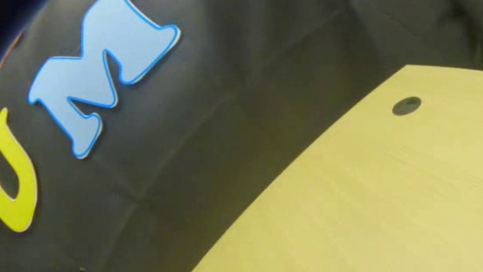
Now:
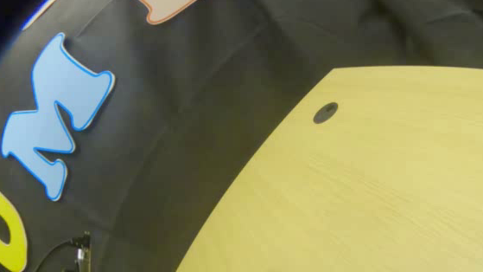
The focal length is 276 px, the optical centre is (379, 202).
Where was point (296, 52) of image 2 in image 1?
[371, 42]
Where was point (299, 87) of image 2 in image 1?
[370, 77]
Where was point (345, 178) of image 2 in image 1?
[441, 172]
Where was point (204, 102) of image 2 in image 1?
[272, 77]
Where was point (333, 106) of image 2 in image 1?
[415, 100]
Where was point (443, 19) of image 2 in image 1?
out of view
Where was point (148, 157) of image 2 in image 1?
[200, 124]
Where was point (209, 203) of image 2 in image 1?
[258, 184]
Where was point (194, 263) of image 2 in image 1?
[233, 246]
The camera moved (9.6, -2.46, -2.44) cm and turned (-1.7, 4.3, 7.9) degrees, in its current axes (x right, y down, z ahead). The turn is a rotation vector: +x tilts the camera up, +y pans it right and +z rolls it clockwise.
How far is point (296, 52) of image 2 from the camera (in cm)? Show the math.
Match in image 1: (371, 42)
Lens distortion: too large to triangulate
Depth ~ 63.2 cm
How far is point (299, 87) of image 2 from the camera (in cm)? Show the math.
Match in image 1: (370, 77)
Lens distortion: too large to triangulate
Depth ~ 68.8 cm
